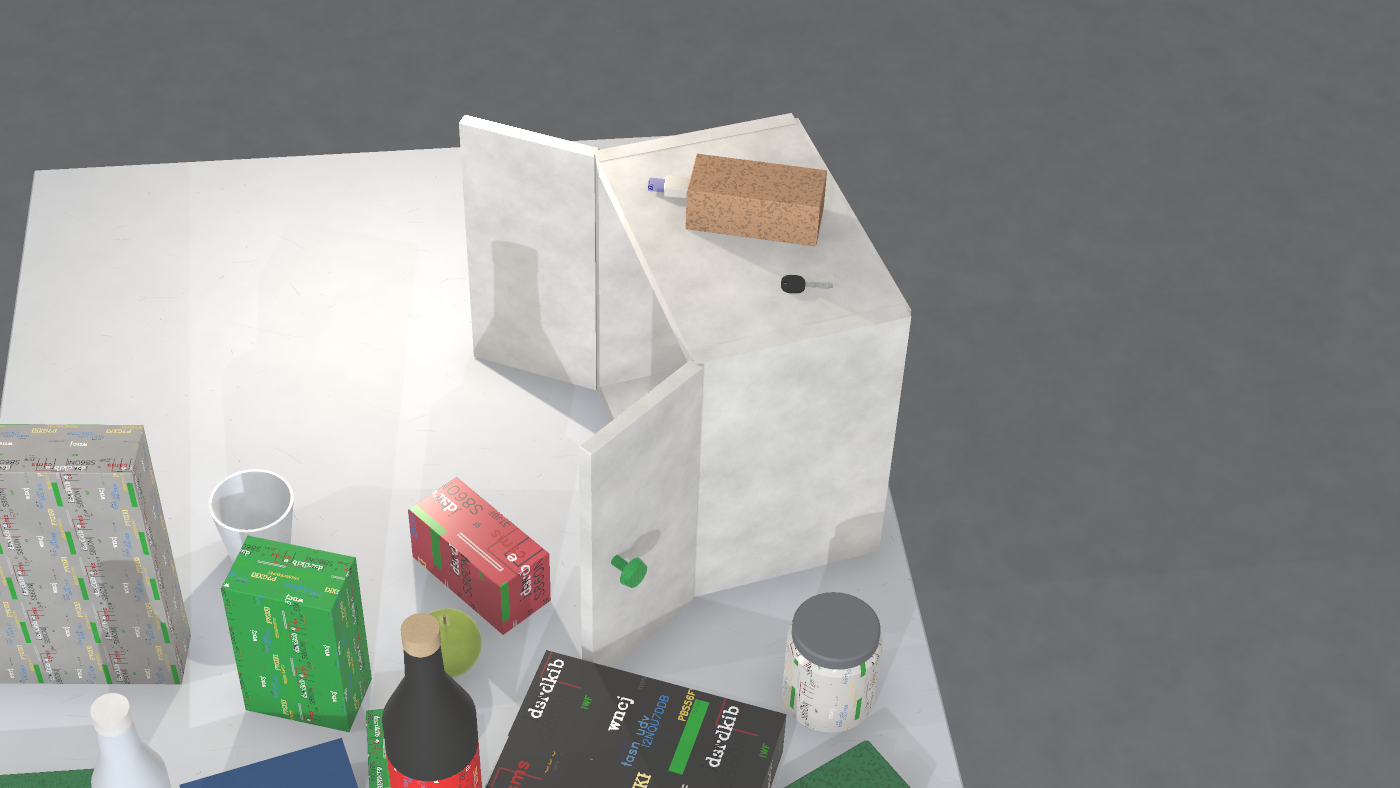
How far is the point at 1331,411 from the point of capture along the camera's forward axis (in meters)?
3.468

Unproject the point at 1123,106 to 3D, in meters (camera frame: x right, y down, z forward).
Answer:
(0.792, -0.538, 4.013)

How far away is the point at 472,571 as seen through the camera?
2005 mm

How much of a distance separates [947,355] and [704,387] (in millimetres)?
1719

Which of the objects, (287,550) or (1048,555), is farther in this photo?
(1048,555)

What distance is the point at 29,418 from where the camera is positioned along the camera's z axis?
220.7 centimetres

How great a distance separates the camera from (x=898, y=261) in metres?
3.691

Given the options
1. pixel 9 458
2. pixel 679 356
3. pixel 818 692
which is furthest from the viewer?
pixel 679 356

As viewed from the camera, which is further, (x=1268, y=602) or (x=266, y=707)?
(x=1268, y=602)

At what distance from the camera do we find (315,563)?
1.856m

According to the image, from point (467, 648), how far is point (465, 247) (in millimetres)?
603

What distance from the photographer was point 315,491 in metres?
2.148

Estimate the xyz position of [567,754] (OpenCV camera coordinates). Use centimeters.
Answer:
(-11.5, 31.4, 186.5)

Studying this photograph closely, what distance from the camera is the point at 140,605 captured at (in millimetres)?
1894

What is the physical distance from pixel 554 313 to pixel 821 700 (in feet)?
1.702

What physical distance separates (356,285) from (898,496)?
47.40 inches

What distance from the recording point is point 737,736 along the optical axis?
6.180 ft
